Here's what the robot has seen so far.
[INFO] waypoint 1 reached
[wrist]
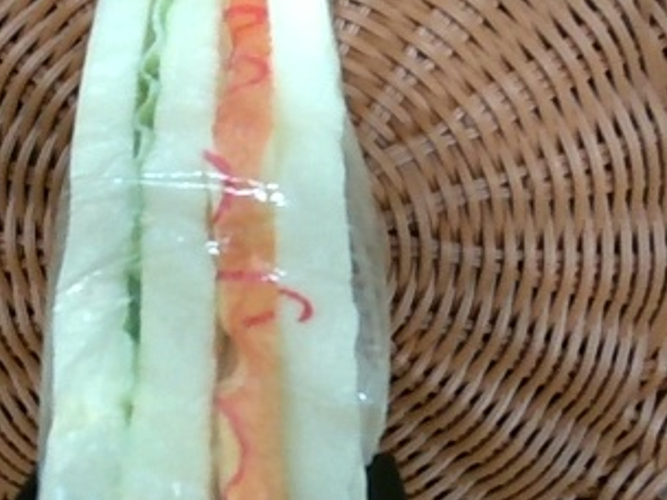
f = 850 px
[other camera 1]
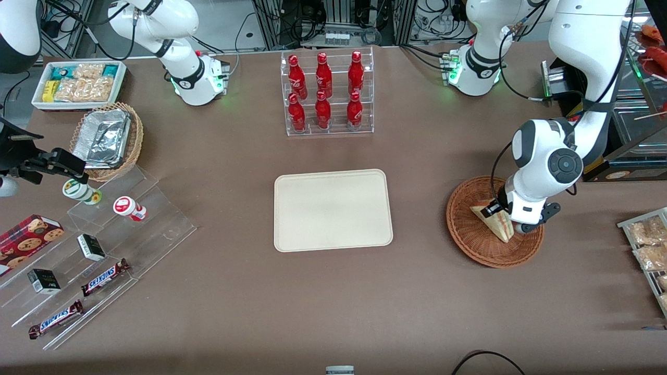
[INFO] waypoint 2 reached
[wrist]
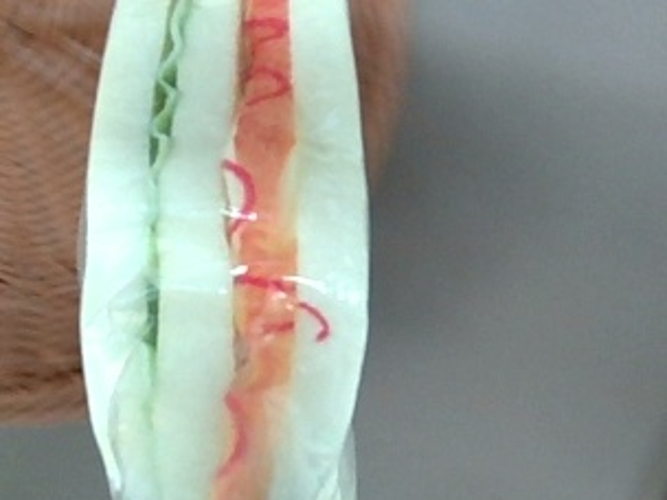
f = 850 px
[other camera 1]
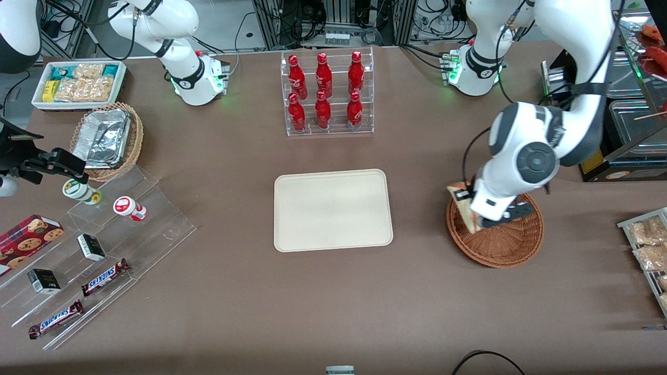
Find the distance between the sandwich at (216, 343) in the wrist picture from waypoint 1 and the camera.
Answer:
5.0 inches.
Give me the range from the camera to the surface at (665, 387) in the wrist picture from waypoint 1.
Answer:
Approximately 8.9 inches.
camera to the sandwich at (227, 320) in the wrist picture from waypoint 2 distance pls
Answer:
Close to 5.4 inches.
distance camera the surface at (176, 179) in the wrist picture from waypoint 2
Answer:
5.6 inches or so.
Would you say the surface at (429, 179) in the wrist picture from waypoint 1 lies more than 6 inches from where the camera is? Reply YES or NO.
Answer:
YES
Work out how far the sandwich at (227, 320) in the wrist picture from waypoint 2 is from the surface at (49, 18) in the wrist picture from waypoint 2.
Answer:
Just about 7.9 inches.
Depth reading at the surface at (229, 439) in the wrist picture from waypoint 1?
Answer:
Estimated at 4.8 inches.
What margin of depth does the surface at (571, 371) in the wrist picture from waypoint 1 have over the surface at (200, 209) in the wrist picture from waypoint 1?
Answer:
It's 3.5 inches deeper.
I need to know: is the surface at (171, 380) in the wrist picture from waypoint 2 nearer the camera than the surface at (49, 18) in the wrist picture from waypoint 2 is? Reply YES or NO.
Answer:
YES
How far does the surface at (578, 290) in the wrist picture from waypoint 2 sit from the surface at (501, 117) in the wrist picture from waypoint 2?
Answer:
The distance is about 3.0 inches.
